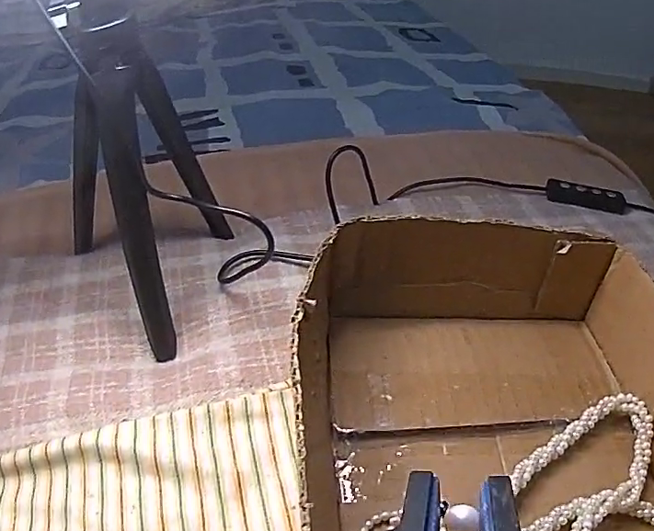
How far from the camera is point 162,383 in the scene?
0.281 m

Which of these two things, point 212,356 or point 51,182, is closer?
point 212,356

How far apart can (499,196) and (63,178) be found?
1.243 ft

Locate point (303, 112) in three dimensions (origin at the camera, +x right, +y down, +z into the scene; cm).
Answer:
(-2.9, -16.0, 58.2)

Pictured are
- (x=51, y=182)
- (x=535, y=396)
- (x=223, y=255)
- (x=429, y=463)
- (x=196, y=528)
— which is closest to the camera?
(x=196, y=528)

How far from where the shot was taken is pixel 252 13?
93.7 cm

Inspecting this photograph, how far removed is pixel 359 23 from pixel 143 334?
0.769 m

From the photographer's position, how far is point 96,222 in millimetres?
395

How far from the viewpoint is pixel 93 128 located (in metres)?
0.304

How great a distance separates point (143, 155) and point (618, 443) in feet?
1.493

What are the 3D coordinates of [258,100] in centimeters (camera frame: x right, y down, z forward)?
(-8.2, -18.4, 61.4)

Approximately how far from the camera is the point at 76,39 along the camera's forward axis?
244mm

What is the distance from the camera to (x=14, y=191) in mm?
431

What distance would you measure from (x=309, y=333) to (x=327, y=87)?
472mm

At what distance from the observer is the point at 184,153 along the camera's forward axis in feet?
1.094

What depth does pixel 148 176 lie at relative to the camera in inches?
17.39

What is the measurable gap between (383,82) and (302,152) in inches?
9.82

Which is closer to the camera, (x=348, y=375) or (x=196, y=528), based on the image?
(x=196, y=528)

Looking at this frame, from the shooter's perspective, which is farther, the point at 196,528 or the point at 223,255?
the point at 223,255

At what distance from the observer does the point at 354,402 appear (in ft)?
0.851

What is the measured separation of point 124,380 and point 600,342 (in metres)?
0.262

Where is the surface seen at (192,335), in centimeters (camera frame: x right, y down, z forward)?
(-7.6, 3.7, 30.9)

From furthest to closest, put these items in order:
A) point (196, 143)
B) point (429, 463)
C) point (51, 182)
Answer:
point (196, 143) → point (51, 182) → point (429, 463)
